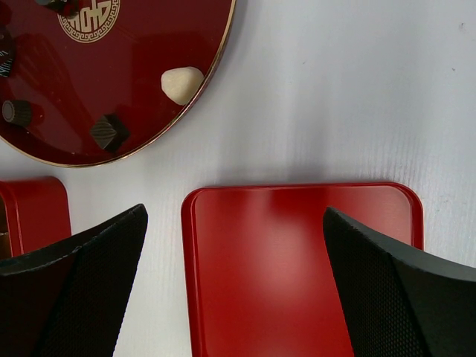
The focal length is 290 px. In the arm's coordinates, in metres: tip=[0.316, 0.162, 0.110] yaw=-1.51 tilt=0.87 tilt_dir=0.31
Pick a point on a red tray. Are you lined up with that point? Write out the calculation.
Red tray: at (263, 297)
Spot straight below the gripper: (267, 195)
Gap right in the picture: about -0.002 m
Gap up in the picture: about -0.088 m
Picture right, in the arm's axes = (cos(yaw), sin(yaw)) = (cos(-1.51), sin(-1.51)) = (0.061, -0.998)
Picture up, in the arm's axes = (-sin(yaw), cos(yaw)) = (0.998, 0.061)
Move = gap right * picture right + gap up * picture up = -0.002 * (0.061, -0.998) + (-0.088) * (0.998, 0.061) = (-0.088, -0.003) m
New position = tip + move = (0.316, 0.162) + (-0.088, -0.003) = (0.228, 0.159) m
Distance to move = sqrt((-0.088)^2 + (-0.003)^2) = 0.088 m
Lined up (within 0.02 m)? 0.088 >= 0.02, so no
